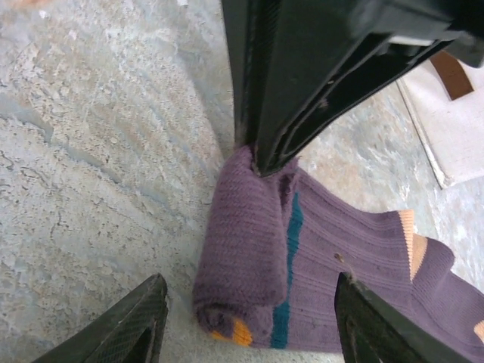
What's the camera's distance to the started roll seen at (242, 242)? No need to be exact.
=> The depth is 10 centimeters.
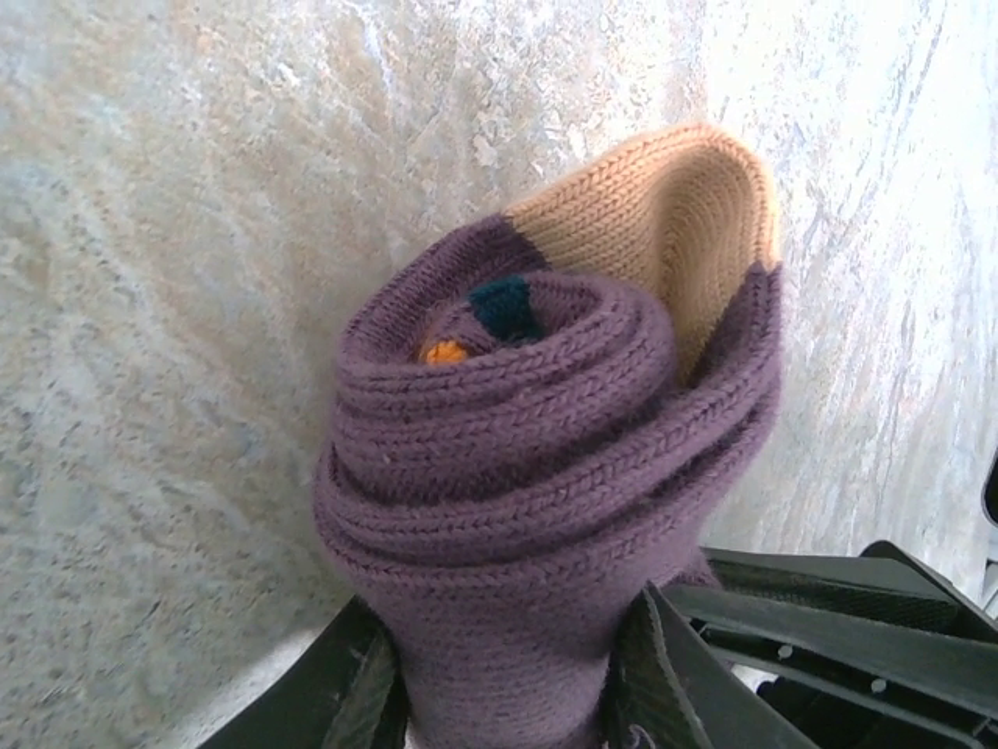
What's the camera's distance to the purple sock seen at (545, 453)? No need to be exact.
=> The depth is 6 centimeters.
